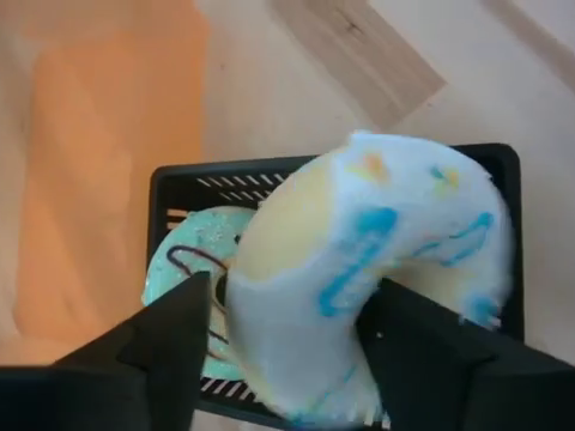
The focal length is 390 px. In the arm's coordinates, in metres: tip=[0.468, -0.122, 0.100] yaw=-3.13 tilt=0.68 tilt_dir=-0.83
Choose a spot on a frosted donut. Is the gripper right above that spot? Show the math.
Frosted donut: at (387, 210)
Going straight down, the gripper lands at: (286, 286)
Gap right in the image ~ 0.030 m
Gap up in the image ~ 0.018 m
Image right, in the arm's axes = (cos(yaw), sin(yaw)) = (cos(-3.13), sin(-3.13)) = (-1.000, -0.012)
Image up, in the arm's axes = (-sin(yaw), cos(yaw)) = (0.012, -1.000)
Move = gap right * image right + gap up * image up = 0.030 * (-1.000, -0.012) + 0.018 * (0.012, -1.000) = (-0.030, -0.018) m
Goal = tip + move = (0.468, -0.122) + (-0.030, -0.018) = (0.438, -0.140) m
Length of the move = sqrt((-0.030)**2 + (-0.018)**2) = 0.035 m
Lined up (within 0.02 m)? 0.035 >= 0.02, so no
